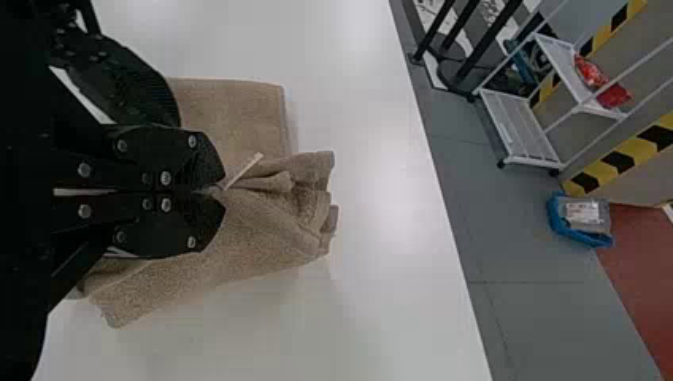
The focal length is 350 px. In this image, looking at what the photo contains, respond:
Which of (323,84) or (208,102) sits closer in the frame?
(208,102)

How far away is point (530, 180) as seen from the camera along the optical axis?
1916mm

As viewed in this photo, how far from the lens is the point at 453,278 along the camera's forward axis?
39.1 centimetres

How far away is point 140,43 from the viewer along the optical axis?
1.428 feet

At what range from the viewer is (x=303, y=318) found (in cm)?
31.7

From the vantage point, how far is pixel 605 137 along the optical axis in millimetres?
1745

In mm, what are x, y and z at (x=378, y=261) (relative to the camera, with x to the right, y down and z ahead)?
(40, 78, 374)

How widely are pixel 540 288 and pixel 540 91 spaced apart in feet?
4.22

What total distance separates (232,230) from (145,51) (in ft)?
0.95

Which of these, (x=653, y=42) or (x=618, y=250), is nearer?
(x=653, y=42)

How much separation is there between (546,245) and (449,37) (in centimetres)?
144.1

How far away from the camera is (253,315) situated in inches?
12.00

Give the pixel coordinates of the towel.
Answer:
[269, 213]

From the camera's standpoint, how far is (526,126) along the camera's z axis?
2055 mm

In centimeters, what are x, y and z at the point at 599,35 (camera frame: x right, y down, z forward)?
(139.2, -82.9, 184.6)

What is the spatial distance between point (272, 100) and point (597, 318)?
1.79 metres

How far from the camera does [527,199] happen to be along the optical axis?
1.81 meters

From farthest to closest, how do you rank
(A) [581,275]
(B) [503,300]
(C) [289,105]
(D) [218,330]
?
(A) [581,275] > (B) [503,300] > (C) [289,105] > (D) [218,330]
